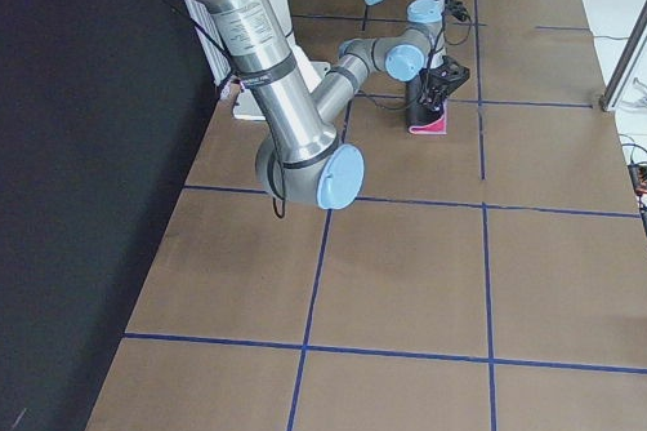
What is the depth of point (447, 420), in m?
0.937
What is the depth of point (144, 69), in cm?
118.9
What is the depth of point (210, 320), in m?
1.057
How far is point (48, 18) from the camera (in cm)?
84.1
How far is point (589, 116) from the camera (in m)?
1.423
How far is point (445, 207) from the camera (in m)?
1.229
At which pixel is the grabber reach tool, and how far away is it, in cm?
(645, 94), 162.2 cm
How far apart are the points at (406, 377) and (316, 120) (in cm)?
55.1
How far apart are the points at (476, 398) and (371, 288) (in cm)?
32.7
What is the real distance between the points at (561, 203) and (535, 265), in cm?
20.7
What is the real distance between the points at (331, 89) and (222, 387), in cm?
66.3
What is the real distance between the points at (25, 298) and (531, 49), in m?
1.535
